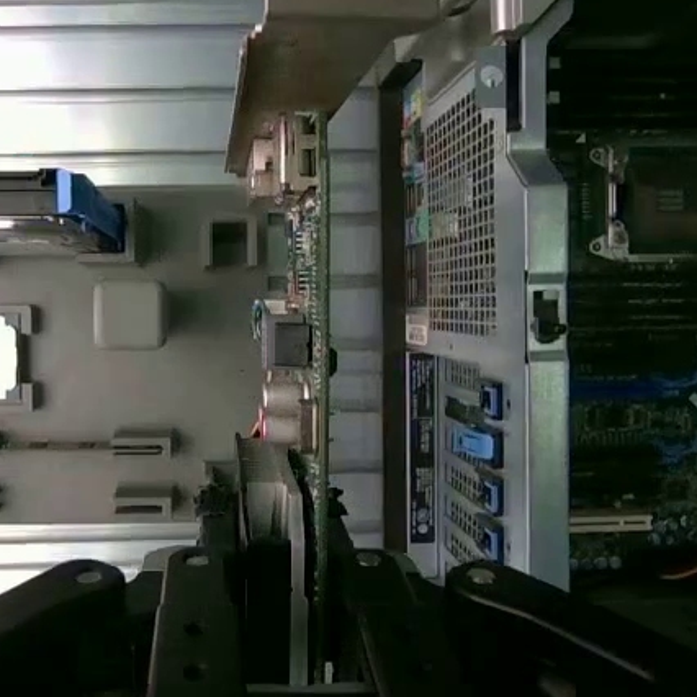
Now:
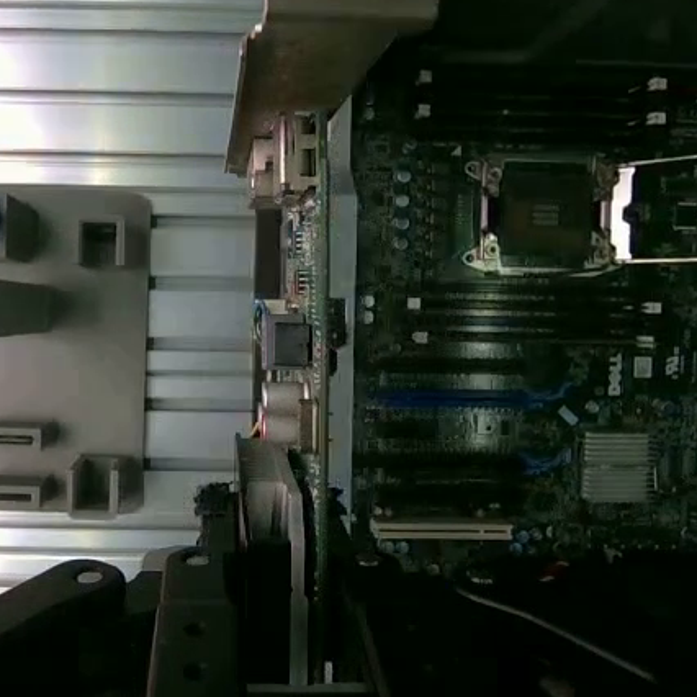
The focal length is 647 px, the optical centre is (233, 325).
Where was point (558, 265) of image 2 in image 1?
[686, 251]
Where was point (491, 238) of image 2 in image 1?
[619, 225]
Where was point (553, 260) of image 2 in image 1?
[681, 246]
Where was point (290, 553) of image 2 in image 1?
on the gripper
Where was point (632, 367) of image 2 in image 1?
out of view
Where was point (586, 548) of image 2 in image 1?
out of view
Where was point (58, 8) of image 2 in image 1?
[164, 3]
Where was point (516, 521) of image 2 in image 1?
[652, 511]
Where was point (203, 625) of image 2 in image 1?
on the gripper
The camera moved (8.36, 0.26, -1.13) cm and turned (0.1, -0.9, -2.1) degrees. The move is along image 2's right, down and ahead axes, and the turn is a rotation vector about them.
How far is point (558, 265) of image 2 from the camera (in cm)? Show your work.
Same point in image 1: (686, 251)
Lens distortion: small
Corrected for the turn = (686, 251) rotated by (-0.1, 0.9, 2.1) degrees = (704, 268)
Shift in x = 704 - 558 = 146 px
Pixels from centre = 704 - 233 = 471 px
Depth = (focal length * move right - pixels from centre * move ahead) / shift = (647 * 8.36 - 471 * (-1.13)) / 146 = (5408.92 - (-532.23)) / 146 = 5941.15 / 146 = 40.7 cm
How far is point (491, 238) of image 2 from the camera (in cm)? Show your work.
Same point in image 1: (619, 225)
Lens distortion: small
Corrected for the turn = (619, 225) rotated by (-0.1, 0.9, 2.1) degrees = (636, 240)
Shift in x = 636 - 491 = 145 px
Pixels from centre = 636 - 233 = 403 px
Depth = (focal length * move right - pixels from centre * move ahead) / shift = (647 * 8.36 - 403 * (-1.13)) / 145 = (5408.92 - (-455.39)) / 145 = 5864.31 / 145 = 40.4 cm
